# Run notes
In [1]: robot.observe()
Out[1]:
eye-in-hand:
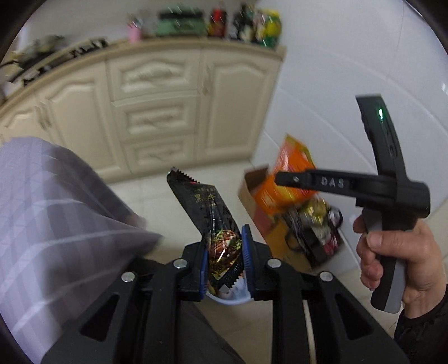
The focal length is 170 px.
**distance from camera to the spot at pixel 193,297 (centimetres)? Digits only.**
6.7

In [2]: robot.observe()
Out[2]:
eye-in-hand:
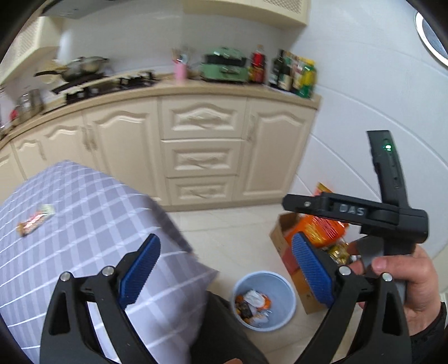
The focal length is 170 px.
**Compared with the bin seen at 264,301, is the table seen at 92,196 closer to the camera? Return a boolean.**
true

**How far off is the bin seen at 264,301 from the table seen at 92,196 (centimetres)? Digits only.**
79.1

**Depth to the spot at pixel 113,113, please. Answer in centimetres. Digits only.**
61.6

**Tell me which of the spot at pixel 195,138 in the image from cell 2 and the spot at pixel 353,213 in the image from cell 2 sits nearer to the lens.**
spot at pixel 353,213 in the image from cell 2

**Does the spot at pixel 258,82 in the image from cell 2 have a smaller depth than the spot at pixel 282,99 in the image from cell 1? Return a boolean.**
false

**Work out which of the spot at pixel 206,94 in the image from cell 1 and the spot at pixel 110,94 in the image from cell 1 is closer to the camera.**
spot at pixel 110,94 in the image from cell 1

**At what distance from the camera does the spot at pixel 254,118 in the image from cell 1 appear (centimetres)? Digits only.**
94.0

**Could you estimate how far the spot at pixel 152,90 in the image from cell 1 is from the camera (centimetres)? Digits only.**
61.3

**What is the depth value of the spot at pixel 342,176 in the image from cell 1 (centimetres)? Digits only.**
11.1

